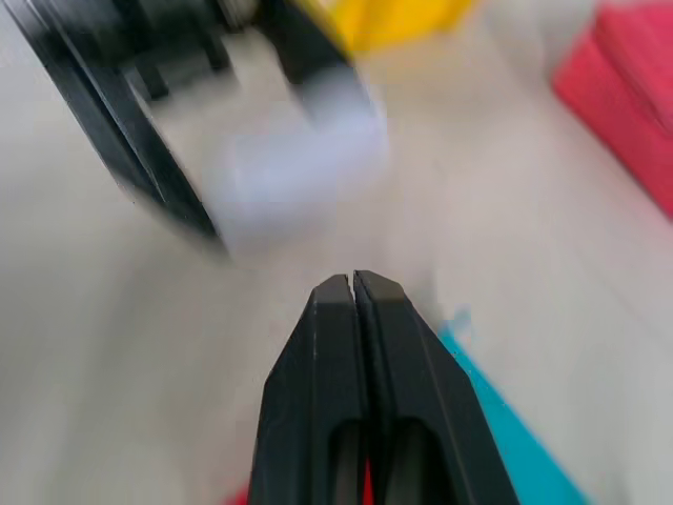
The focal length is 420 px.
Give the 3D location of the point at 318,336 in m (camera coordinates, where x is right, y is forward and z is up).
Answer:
(-0.002, 0.068, -0.014)

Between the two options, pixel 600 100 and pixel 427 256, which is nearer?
pixel 427 256

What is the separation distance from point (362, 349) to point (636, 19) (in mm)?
361

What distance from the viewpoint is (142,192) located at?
10.5cm

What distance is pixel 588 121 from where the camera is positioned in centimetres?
32.7

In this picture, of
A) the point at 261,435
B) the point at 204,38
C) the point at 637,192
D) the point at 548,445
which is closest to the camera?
the point at 261,435

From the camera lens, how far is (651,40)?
291mm

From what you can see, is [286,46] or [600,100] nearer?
[286,46]

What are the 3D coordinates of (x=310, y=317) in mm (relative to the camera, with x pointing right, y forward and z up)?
(-4, 74, -11)

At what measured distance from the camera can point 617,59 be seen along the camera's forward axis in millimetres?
310

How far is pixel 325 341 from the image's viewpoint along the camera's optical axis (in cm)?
6.7

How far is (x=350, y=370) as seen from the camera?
0.205 feet

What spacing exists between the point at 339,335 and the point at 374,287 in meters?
0.015

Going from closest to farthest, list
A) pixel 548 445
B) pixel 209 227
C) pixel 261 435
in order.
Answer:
pixel 261 435
pixel 209 227
pixel 548 445

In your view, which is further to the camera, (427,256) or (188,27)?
(427,256)

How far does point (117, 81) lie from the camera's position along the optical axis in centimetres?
11.0

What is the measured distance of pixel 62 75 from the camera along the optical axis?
10.7 cm

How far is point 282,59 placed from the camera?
0.480 feet

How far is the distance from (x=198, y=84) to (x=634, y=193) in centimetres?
31.3

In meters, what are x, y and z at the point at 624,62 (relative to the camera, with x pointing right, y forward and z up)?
(0.214, 0.307, 0.141)

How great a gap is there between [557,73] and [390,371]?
1.250ft
